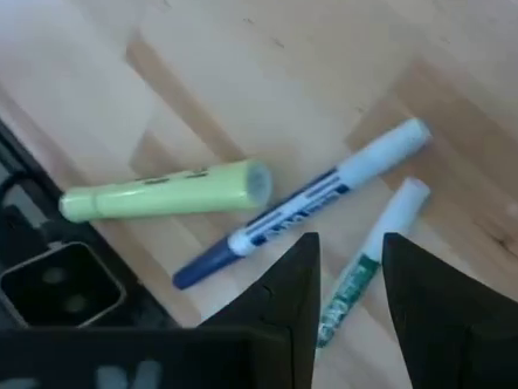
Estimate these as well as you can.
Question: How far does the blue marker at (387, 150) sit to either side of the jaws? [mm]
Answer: 11 millimeters to the right.

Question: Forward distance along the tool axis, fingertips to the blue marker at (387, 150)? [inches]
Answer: Looks like 0.5 inches.

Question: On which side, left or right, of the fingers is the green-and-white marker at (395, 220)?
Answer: That's right.

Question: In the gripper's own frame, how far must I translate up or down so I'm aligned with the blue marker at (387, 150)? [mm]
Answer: The gripper should go 24 millimeters up.

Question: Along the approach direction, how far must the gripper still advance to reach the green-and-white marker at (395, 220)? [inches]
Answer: Close to 0.8 inches.

